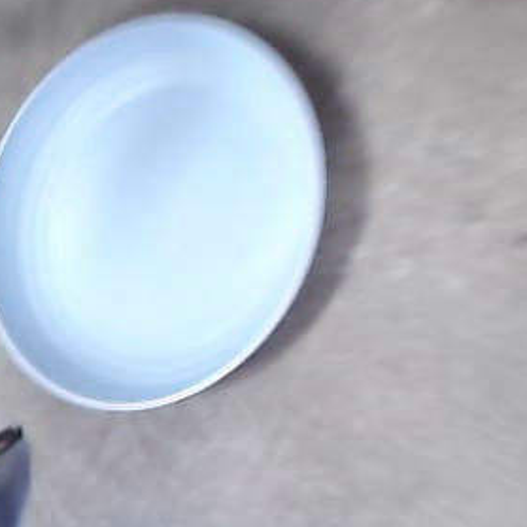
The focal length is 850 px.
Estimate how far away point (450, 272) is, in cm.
37.5
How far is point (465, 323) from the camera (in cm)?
36.8
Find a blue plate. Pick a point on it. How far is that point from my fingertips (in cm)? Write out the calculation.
Where the fingertips would meet: pixel (307, 450), depth ~ 13.4 cm
Blue plate: pixel (155, 193), depth ~ 44.4 cm
Ahead = object depth - fingertip depth = 44.4 - 13.4 = 31.0 cm
Right of the fingertips ~ -7.9 cm
Down from the fingertips ~ -7.4 cm
Total distance = sqrt(ahead**2 + right**2 + down**2) = sqrt(31.0**2 + (-7.9)**2 + (-7.4)**2) = 32.8 cm
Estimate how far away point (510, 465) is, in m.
0.349
